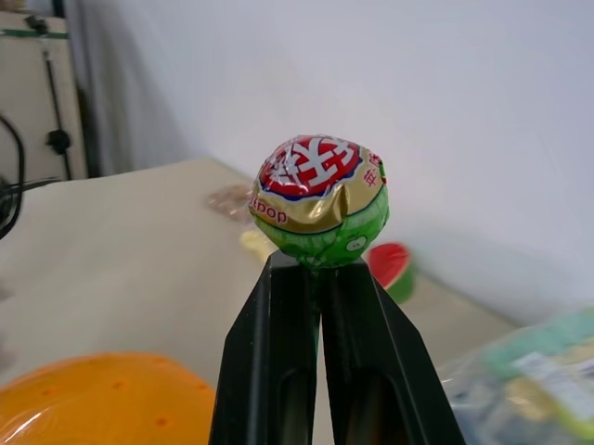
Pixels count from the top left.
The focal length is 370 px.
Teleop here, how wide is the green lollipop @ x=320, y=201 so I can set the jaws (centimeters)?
Best guess: 2.7 centimeters.
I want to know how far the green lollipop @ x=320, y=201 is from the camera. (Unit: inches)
2.7 inches, roughly.
